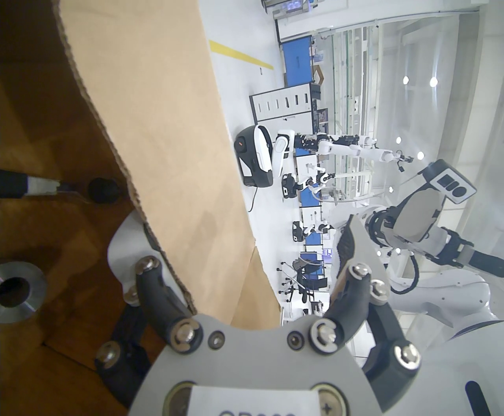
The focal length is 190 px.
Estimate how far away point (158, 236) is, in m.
0.085
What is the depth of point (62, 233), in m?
0.164
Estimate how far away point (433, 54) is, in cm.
378.6
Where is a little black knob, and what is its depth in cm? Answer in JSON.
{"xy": [103, 190], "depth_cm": 18.1}
